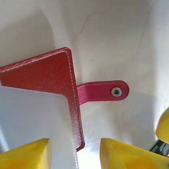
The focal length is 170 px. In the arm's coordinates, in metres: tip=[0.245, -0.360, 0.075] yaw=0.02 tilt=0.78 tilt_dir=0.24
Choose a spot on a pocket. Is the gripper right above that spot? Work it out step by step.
Pocket: at (29, 118)
Where the gripper would land: (28, 116)
Gap right in the picture ~ 0.001 m
Gap up in the picture ~ -0.002 m
Picture right, in the arm's axes = (cos(yaw), sin(yaw)) = (cos(0.02), sin(0.02)) = (1.000, 0.020)
Picture up, in the arm's axes = (-sin(yaw), cos(yaw)) = (-0.020, 1.000)
Move = gap right * picture right + gap up * picture up = 0.001 * (1.000, 0.020) + (-0.002) * (-0.020, 1.000) = (0.001, -0.002) m
New position = tip + move = (0.245, -0.360) + (0.001, -0.002) = (0.246, -0.362) m
Distance to move = sqrt(0.001**2 + (-0.002)**2) = 0.002 m
Lined up (within 0.02 m)? 0.002 < 0.02, so yes
